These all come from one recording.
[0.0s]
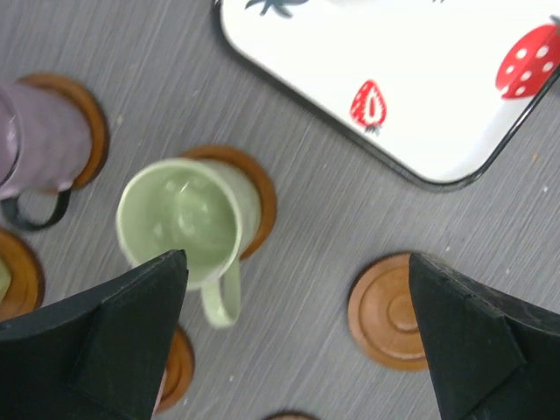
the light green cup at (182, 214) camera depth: 347 mm
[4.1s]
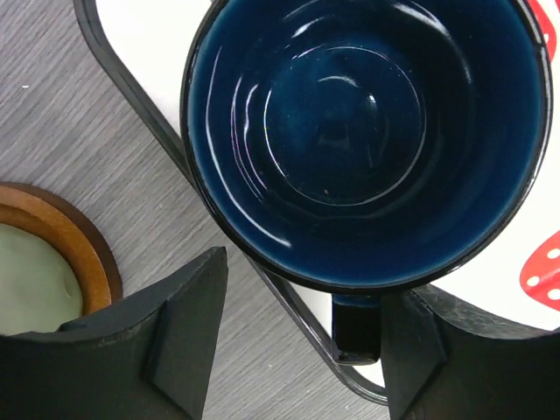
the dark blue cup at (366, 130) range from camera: 121 mm
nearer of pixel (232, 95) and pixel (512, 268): Pixel (232, 95)
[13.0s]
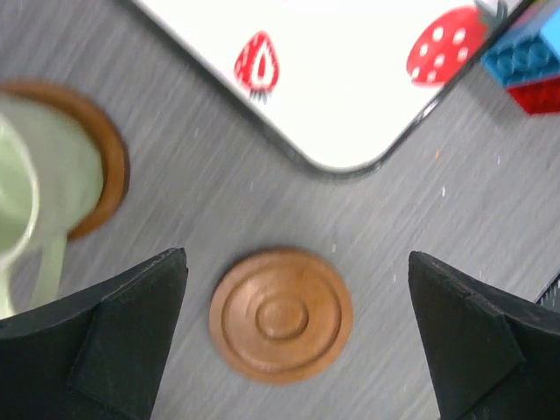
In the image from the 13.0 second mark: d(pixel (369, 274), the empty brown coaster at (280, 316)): 77 mm
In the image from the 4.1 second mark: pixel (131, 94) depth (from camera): 167 mm
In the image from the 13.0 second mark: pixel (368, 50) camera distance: 260 mm
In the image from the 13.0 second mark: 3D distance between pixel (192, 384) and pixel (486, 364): 270 mm
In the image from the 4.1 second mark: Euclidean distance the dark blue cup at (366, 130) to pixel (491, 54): 41 mm
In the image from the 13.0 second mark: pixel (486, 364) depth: 83 mm
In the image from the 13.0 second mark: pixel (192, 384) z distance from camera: 303 mm
